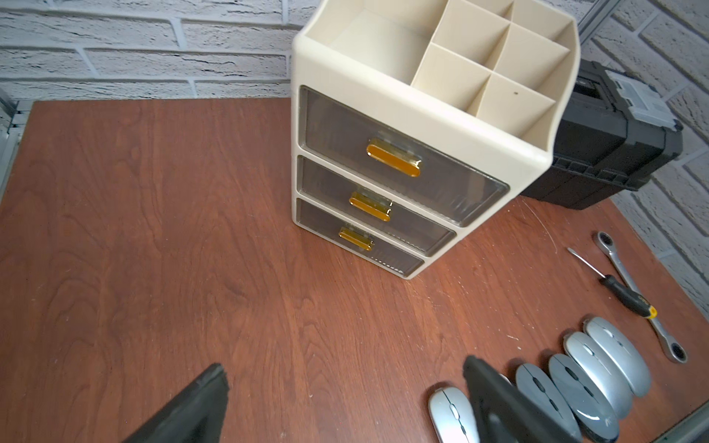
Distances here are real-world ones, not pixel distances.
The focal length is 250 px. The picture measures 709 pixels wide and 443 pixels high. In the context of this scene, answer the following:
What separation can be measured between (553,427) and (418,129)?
0.177m

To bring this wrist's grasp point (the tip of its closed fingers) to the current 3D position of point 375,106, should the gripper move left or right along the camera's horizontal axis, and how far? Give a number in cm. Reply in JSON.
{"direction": "right", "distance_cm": 2.0}

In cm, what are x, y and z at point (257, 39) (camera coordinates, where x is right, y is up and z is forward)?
(-16.6, 32.0, 45.1)

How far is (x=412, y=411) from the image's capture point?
1.034 ft

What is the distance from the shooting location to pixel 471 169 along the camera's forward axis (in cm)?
20.3

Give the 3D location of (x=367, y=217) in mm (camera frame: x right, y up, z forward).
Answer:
(23, 11, 306)

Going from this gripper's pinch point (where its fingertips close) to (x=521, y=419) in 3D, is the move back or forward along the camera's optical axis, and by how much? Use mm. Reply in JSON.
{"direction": "back", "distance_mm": 30}

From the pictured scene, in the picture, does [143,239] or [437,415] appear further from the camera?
[143,239]

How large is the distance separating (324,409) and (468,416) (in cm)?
18.0

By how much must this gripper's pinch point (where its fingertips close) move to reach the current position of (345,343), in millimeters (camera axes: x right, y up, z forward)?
(-6, -96, 240)

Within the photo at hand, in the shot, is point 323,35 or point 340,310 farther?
point 340,310

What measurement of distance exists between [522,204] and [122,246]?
694 mm

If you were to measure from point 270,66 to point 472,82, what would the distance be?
16.32 inches

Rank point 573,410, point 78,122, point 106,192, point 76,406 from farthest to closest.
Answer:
point 78,122, point 106,192, point 573,410, point 76,406

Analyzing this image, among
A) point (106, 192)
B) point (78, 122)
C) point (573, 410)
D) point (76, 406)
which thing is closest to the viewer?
point (76, 406)

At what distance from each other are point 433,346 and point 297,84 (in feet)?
1.145

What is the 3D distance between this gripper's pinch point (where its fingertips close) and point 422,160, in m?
0.171

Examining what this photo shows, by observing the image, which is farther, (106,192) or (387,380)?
(106,192)

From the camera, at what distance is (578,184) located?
1.573 feet

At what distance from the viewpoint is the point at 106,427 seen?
25.7 centimetres

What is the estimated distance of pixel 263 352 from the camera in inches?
12.31

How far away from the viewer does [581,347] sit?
0.380m

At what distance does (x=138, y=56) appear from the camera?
1.376 feet

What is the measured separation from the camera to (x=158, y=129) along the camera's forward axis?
1.407ft

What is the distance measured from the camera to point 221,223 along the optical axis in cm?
37.5

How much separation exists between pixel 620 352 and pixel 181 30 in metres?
0.854

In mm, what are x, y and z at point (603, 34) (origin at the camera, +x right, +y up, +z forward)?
(624, 443, 610)
